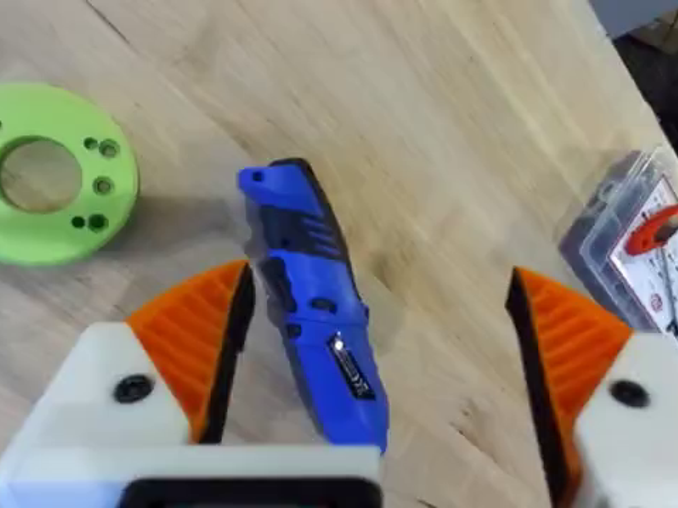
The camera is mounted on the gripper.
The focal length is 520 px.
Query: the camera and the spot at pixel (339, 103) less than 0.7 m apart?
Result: Yes
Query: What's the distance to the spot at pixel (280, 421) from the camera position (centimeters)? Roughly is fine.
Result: Around 35 cm.
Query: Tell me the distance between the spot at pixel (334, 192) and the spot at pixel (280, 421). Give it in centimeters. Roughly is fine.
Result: I'd say 16 cm.
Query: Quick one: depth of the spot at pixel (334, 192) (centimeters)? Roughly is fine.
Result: About 35 cm from the camera.
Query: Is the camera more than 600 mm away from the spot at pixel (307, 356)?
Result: No
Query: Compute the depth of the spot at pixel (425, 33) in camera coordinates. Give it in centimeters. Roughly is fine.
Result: 37 cm or so.
